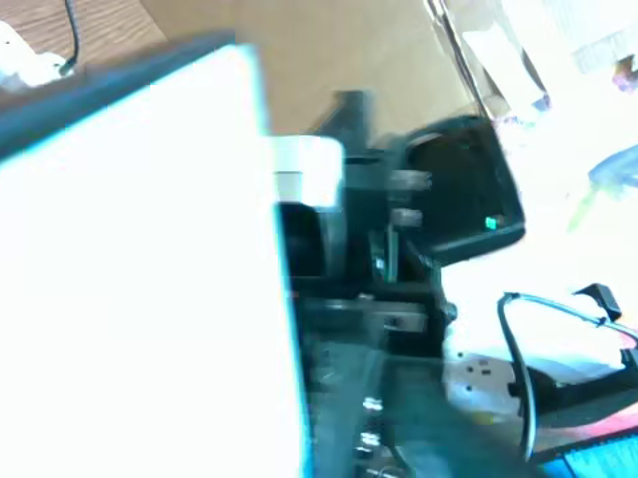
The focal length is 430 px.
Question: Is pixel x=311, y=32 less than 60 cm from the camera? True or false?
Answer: False

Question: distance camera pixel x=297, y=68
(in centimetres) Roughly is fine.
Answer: 80 cm

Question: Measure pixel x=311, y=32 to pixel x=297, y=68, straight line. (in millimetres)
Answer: 68 mm

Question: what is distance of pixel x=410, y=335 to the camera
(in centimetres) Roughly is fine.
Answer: 16 cm

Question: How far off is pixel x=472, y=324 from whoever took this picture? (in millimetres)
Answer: 320 mm

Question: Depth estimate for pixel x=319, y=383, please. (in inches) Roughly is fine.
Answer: 5 in

